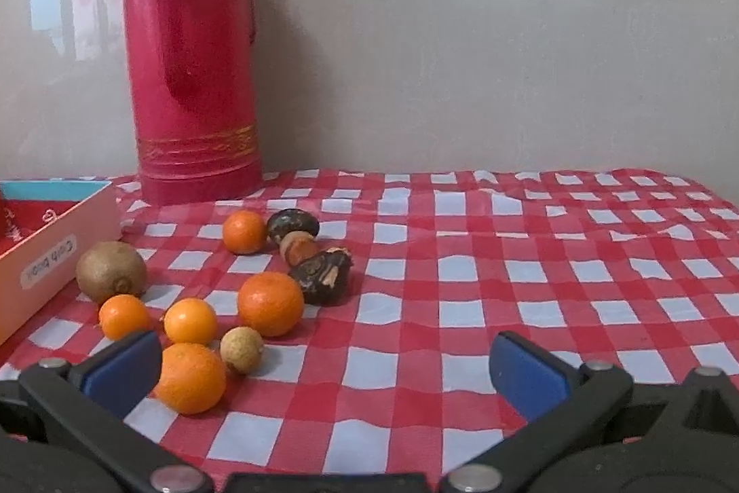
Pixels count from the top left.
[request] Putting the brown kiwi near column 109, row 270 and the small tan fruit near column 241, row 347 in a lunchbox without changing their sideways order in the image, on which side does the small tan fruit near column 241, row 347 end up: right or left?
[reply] right
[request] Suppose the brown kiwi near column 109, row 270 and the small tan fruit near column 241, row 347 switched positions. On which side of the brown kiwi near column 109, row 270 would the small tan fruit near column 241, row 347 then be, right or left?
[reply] left
